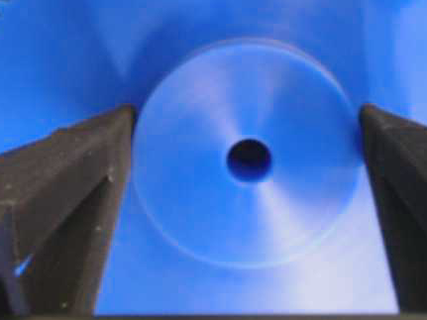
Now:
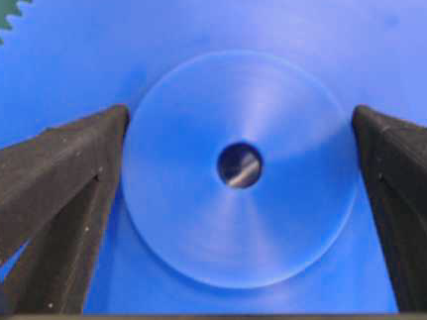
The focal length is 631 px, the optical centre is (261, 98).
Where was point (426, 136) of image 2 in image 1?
on the gripper
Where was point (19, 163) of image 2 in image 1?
on the gripper
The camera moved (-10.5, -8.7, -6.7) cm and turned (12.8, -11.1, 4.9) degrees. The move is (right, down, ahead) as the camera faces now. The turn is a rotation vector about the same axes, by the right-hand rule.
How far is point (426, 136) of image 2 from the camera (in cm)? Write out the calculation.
Match in image 1: it moves with the camera, so can't triangulate
Depth ≈ 12.6 cm
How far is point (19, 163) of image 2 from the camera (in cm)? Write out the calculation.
Match in image 1: it moves with the camera, so can't triangulate
Depth ≈ 10.6 cm
